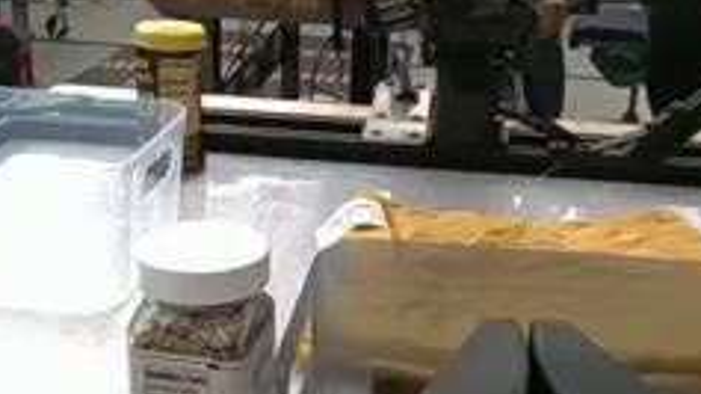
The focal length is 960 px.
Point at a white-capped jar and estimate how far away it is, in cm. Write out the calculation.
Pixel: (205, 315)
Endpoints: (131, 379), (267, 379)
Size in pixels = 267 - 131 = 136 px
Actual size ≈ 4.5 cm
Distance = focal length · actual size / size in pixels = 960 · 4.5 / 136 = 31.8 cm
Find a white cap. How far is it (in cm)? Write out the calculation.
Pixel: (196, 256)
Endpoints: (140, 263), (267, 263)
Size in pixels = 267 - 140 = 127 px
Actual size ≈ 4.1 cm
Distance = focal length · actual size / size in pixels = 960 · 4.1 / 127 = 31.0 cm
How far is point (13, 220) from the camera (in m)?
0.49
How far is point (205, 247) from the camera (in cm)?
32.2
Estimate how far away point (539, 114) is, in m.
0.82
